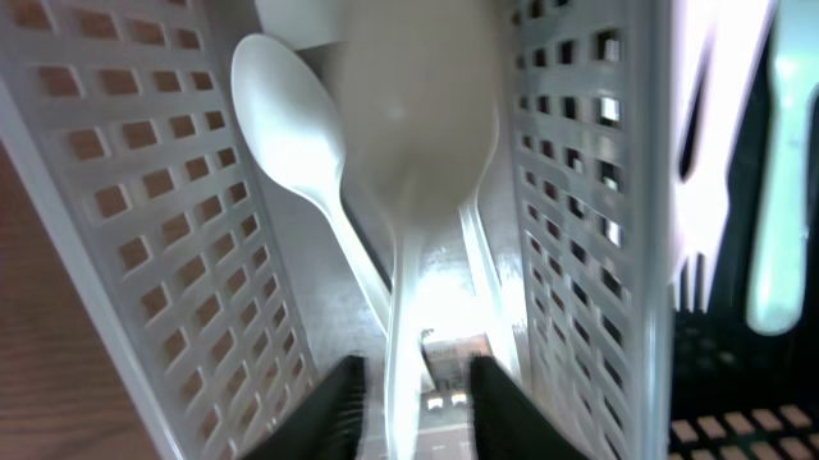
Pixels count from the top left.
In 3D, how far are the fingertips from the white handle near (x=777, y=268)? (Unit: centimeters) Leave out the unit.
17.3
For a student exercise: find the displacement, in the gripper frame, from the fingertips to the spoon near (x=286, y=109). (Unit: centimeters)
left 4.8 / up 4.4 / forward 9.3
